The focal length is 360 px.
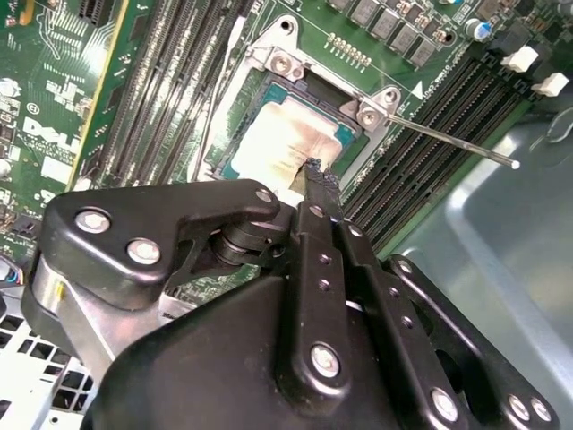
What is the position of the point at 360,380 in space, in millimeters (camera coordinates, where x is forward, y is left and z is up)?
(71, -15, -33)

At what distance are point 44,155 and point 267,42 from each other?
122mm

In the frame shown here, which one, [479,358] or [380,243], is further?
[380,243]

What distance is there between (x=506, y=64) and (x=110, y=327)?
166mm

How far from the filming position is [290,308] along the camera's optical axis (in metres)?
0.074

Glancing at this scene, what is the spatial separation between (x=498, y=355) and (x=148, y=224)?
97mm

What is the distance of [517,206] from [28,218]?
0.817 feet

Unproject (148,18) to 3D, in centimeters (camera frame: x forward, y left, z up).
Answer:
(13.5, 5.3, 7.5)

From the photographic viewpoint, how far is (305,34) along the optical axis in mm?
146

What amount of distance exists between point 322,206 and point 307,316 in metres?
0.072

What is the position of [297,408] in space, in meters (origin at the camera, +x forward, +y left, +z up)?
(0.059, -0.002, -0.032)

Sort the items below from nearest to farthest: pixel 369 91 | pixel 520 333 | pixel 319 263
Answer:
pixel 319 263 → pixel 520 333 → pixel 369 91

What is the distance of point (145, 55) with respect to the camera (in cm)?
14.7

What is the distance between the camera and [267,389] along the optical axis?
0.196 feet

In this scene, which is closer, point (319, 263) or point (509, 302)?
point (319, 263)

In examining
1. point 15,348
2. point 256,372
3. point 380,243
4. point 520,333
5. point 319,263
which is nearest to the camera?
point 256,372

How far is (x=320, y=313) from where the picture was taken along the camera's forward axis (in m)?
0.073

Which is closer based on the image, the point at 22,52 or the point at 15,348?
the point at 22,52

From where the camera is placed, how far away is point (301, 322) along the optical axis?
0.222ft

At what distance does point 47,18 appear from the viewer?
0.140m

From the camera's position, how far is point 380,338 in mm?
81

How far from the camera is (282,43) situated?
0.483 feet

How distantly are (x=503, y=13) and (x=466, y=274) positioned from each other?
0.371 ft
